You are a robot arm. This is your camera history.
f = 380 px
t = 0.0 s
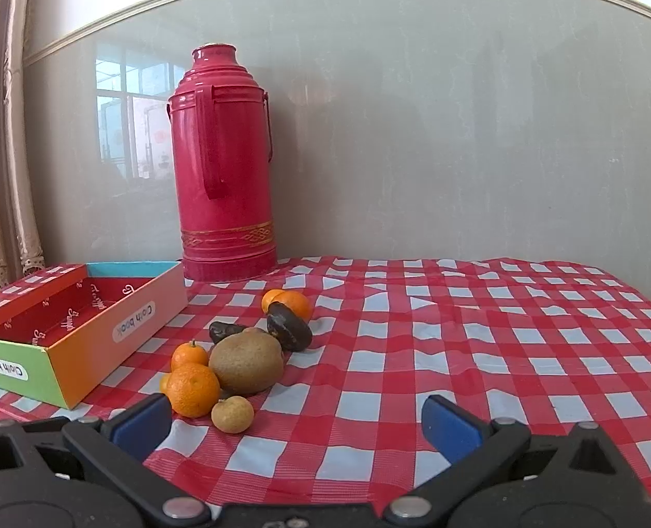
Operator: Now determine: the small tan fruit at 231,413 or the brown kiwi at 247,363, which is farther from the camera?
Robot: the brown kiwi
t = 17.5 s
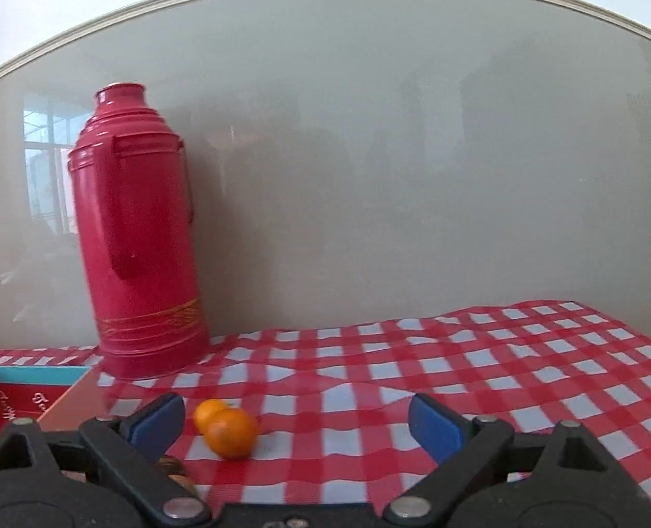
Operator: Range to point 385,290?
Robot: 55.6 cm
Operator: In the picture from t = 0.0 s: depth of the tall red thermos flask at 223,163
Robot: 50.4 cm
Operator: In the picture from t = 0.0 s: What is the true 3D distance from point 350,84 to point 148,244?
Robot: 49.3 cm
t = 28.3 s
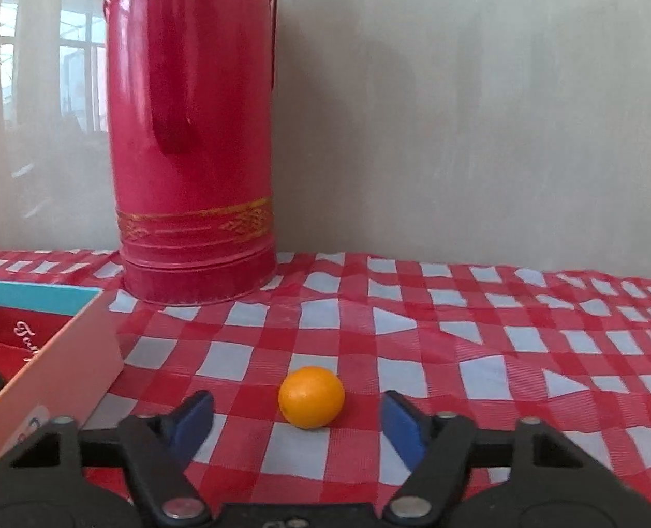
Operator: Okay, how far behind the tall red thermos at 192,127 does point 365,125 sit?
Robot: 13.7 cm
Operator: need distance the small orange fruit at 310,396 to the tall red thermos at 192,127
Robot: 19.9 cm
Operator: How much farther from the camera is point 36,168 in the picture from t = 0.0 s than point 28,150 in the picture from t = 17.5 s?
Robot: 22.3 cm
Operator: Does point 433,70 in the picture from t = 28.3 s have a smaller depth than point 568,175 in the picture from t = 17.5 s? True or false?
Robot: true
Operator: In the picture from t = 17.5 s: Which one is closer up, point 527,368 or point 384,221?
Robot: point 527,368
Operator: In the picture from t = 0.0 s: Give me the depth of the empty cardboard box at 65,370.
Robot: 24.4 cm
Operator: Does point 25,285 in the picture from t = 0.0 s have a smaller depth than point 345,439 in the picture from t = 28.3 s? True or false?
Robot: false
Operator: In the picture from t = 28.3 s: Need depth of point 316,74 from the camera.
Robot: 37.2 cm
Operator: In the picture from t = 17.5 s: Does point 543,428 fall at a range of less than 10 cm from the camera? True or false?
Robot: false
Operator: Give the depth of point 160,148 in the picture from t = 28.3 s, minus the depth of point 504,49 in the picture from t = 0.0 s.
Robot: -27.8 cm
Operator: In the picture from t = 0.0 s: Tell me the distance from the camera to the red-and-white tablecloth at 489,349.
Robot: 32.8 cm
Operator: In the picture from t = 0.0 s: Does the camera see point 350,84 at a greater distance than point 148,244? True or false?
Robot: false
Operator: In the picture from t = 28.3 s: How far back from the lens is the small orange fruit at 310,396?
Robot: 17.3 cm
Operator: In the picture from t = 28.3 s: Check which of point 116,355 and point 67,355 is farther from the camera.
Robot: point 116,355
